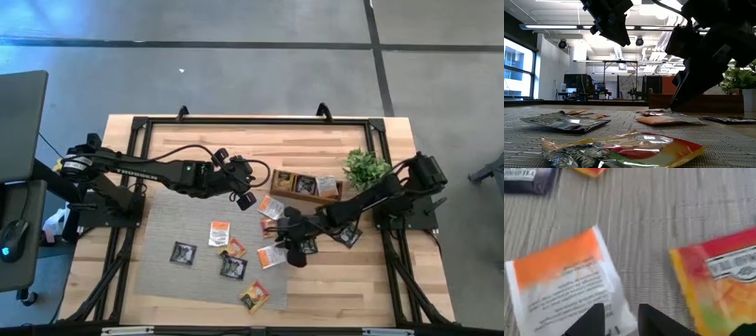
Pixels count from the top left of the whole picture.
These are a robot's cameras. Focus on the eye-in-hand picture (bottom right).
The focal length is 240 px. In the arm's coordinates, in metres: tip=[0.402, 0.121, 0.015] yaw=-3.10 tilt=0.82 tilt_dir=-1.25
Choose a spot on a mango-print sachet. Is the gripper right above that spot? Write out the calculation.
Mango-print sachet: pixel (745, 283)
Where the gripper would land: (633, 321)
Error right in the image ≈ 0.058 m
Error up in the image ≈ 0.017 m
Image right, in the arm's axes = (cos(yaw), sin(yaw)) = (cos(-3.10), sin(-3.10)) = (-0.999, -0.042)
Image up, in the arm's axes = (-sin(yaw), cos(yaw)) = (0.042, -0.999)
Move = error right × image right + error up × image up = 0.058 × (-0.999, -0.042) + 0.017 × (0.042, -0.999) = (-0.057, -0.019) m
Goal = tip + move = (0.402, 0.121) + (-0.057, -0.019) = (0.345, 0.102) m
Length of the move = √((-0.057)² + (-0.019)²) = 0.060 m
Lined up (within 0.02 m)? 0.060 ≥ 0.02, so no
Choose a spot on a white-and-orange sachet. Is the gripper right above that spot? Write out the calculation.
White-and-orange sachet: pixel (566, 289)
Where the gripper would land: (633, 321)
Error right in the image ≈ -0.039 m
Error up in the image ≈ 0.021 m
Image right, in the arm's axes = (cos(yaw), sin(yaw)) = (cos(-3.10), sin(-3.10)) = (-0.999, -0.042)
Image up, in the arm's axes = (-sin(yaw), cos(yaw)) = (0.042, -0.999)
Move = error right × image right + error up × image up = -0.039 × (-0.999, -0.042) + 0.021 × (0.042, -0.999) = (0.040, -0.019) m
Goal = tip + move = (0.402, 0.121) + (0.040, -0.019) = (0.442, 0.102) m
Length of the move = √(0.040² + (-0.019)²) = 0.044 m
Lined up (within 0.02 m)? 0.044 ≥ 0.02, so no
